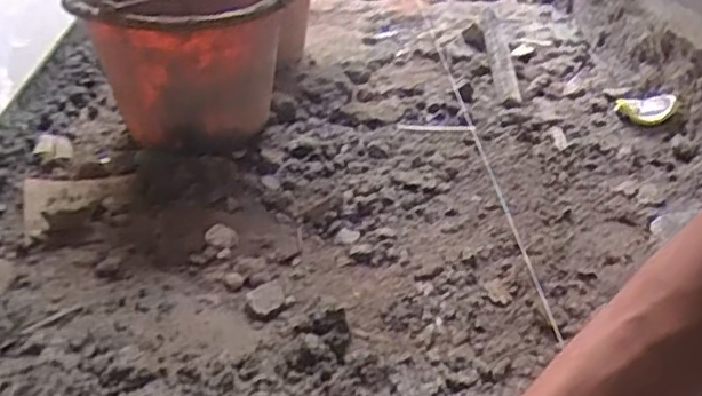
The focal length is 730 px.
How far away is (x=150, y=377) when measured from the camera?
620mm

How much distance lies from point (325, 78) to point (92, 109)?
1.234 feet

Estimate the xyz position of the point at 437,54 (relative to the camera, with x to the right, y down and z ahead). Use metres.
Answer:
(0.167, -0.277, 1.410)

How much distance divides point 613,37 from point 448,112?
0.440 metres

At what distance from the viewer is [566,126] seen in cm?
111.7

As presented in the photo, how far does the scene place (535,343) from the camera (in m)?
0.686

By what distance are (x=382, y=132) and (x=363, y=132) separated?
31mm

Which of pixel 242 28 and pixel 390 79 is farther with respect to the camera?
pixel 390 79

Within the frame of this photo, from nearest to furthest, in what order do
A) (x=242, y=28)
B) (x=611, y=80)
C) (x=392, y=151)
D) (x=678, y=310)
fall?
1. (x=678, y=310)
2. (x=242, y=28)
3. (x=392, y=151)
4. (x=611, y=80)

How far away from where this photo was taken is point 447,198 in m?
0.926

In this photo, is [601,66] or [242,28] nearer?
[242,28]

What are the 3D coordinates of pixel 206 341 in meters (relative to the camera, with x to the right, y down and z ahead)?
(-0.133, 0.132, 0.669)

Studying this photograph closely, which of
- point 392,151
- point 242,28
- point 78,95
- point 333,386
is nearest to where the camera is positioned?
point 333,386

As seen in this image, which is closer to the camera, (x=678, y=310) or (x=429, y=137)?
(x=678, y=310)

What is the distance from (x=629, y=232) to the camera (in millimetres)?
860

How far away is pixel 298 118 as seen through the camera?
1.092m

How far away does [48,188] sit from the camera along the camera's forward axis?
89.2 centimetres

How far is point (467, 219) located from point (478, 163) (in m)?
0.144

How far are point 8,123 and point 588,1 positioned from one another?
1.143m

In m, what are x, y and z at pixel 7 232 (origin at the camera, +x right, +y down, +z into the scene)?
(-0.385, 0.039, 0.818)

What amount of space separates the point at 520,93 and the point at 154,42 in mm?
655

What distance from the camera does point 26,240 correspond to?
0.807 m

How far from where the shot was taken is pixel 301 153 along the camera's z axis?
99.6 cm
